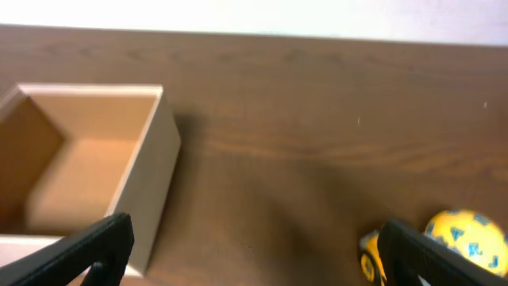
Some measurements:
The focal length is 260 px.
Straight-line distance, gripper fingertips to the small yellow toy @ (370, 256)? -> 20.8cm.
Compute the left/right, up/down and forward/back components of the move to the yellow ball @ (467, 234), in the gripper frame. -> Right 19.3cm / down 10.0cm / forward 10.3cm.
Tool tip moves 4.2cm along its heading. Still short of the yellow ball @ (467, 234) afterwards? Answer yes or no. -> Yes.
